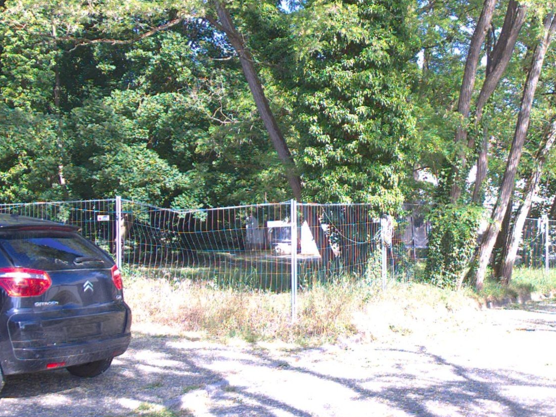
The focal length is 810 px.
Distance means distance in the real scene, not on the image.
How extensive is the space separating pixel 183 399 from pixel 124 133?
24.7m

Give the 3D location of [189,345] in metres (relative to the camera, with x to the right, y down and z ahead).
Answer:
(-1.22, 1.81, 11.28)

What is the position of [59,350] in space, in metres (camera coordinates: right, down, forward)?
(-1.94, 1.21, 7.33)

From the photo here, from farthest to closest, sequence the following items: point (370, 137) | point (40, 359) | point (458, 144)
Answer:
point (458, 144) → point (370, 137) → point (40, 359)

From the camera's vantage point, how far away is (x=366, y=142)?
48.3 feet

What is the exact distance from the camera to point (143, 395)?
801 centimetres

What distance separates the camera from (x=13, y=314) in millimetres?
7217

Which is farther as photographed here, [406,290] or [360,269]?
[360,269]

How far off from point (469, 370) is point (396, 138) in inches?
259

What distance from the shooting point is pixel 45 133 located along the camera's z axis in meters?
32.3

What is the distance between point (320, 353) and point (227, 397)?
3122 millimetres

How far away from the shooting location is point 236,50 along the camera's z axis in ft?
58.8

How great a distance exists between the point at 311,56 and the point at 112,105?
20.1m

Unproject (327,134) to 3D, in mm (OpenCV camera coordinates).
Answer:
(925, -1290, 14899)

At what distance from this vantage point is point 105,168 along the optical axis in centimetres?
3245

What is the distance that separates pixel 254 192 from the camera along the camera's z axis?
94.8 feet

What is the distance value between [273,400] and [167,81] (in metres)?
30.3

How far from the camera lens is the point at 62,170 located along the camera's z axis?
104ft

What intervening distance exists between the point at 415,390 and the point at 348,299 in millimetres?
4907

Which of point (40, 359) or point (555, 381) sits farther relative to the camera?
point (555, 381)

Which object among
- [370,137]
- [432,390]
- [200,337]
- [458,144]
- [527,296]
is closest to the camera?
[432,390]

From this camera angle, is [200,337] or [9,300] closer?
[9,300]

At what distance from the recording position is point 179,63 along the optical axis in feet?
107
